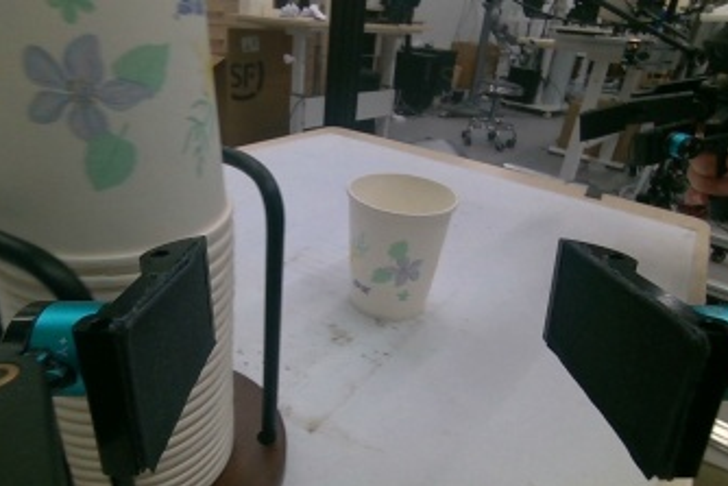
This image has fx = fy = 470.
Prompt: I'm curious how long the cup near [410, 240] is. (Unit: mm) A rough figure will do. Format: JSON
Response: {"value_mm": 99}

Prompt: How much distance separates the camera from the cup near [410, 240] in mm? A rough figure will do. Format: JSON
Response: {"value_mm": 277}

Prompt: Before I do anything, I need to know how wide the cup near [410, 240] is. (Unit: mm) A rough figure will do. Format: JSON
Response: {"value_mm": 55}

